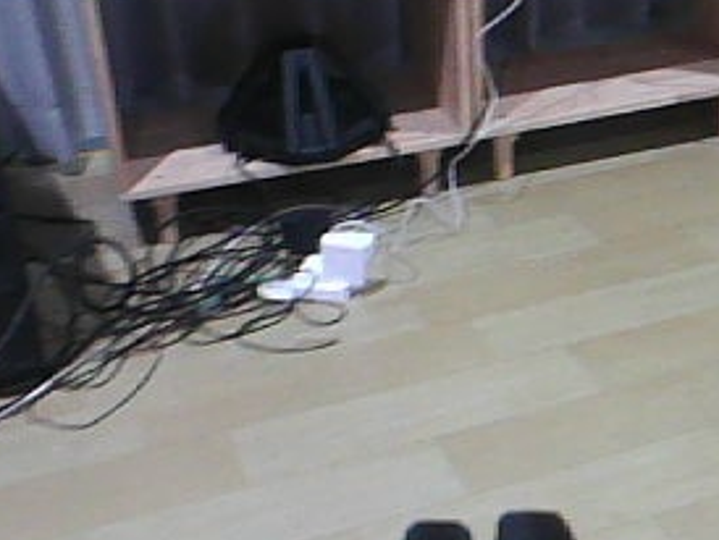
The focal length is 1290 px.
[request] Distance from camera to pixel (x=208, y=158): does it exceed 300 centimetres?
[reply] no
